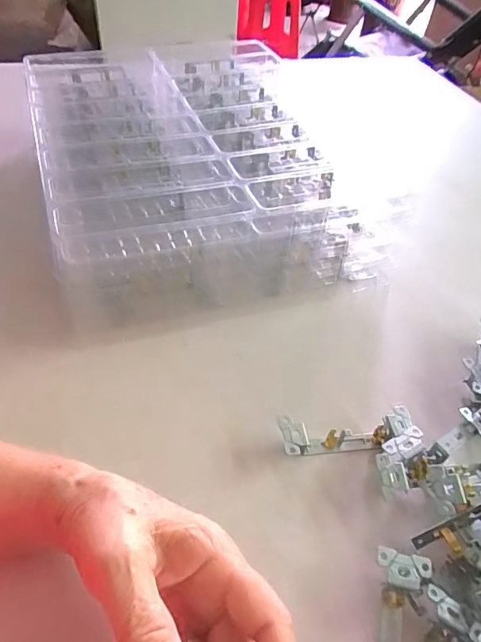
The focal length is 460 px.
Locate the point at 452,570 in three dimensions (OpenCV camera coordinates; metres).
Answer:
(0.143, 0.168, 0.311)

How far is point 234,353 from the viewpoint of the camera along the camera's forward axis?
439 millimetres

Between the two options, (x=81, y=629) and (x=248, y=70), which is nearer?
(x=81, y=629)

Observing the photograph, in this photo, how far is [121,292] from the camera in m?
0.414

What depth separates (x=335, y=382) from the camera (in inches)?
16.94

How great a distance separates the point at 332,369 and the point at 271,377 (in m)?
0.059

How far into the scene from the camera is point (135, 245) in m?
0.395

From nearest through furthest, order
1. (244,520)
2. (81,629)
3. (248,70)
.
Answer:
(81,629) < (244,520) < (248,70)

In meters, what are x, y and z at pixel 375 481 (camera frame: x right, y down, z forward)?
(0.103, 0.123, 0.353)

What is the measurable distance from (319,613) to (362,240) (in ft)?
1.102

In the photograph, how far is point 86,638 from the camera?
0.865 ft

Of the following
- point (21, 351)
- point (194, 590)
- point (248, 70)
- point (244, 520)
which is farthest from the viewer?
point (248, 70)

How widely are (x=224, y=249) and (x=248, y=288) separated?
0.199ft

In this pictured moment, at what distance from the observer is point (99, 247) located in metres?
0.384

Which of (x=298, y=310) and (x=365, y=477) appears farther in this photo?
(x=298, y=310)

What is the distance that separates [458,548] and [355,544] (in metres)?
0.065

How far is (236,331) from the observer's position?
1.484ft

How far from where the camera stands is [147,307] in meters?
0.437

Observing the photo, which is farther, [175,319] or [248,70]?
[248,70]

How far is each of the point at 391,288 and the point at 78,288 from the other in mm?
327

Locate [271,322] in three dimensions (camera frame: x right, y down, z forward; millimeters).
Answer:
(31, 1, 465)

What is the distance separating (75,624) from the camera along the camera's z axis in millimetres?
267

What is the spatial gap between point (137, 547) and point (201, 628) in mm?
58
